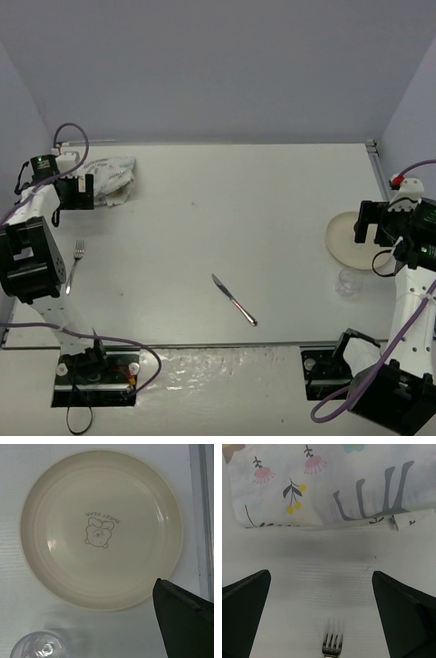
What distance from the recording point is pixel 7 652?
32.2cm

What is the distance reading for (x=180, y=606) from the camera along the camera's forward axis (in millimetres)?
115

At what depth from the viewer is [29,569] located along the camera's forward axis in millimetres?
323

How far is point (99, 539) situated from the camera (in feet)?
1.146

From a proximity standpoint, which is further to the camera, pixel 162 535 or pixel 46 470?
pixel 162 535

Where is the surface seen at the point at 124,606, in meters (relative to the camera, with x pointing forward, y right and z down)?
(0.341, 0.021, 0.067)

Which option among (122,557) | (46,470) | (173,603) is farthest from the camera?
(122,557)

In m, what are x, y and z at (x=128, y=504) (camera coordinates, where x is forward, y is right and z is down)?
(0.359, 0.026, -0.060)

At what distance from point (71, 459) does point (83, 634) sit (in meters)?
0.216

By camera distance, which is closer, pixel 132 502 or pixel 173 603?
pixel 173 603

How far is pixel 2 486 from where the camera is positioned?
34.1cm

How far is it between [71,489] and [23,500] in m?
0.066

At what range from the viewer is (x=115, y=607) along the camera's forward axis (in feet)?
1.124

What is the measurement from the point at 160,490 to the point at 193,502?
1.99 inches

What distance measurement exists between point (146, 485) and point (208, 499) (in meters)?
0.090

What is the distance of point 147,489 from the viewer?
36.4 cm

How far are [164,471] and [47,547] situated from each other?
182 millimetres

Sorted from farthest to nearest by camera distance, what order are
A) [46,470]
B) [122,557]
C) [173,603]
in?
[122,557]
[46,470]
[173,603]

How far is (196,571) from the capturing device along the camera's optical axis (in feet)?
1.183

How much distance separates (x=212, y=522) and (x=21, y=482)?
26.2cm

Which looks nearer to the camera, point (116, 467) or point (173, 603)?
point (173, 603)

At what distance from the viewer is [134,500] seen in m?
0.360

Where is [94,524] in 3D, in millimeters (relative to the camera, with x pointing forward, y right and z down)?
(351, -17, -34)
